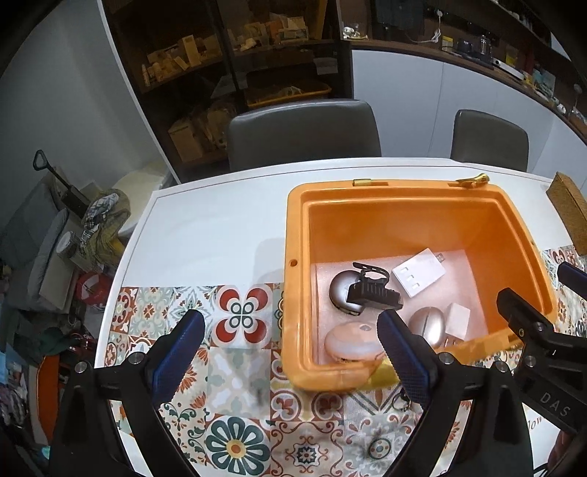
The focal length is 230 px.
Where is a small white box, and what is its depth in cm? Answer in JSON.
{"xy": [420, 270], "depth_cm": 27.5}
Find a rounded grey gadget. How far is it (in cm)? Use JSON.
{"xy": [345, 279], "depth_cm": 28.2}
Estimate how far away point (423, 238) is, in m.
0.27
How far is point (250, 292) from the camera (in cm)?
33.3
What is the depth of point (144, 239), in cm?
44.2
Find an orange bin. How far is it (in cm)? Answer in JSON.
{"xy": [363, 219], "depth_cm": 24.9}
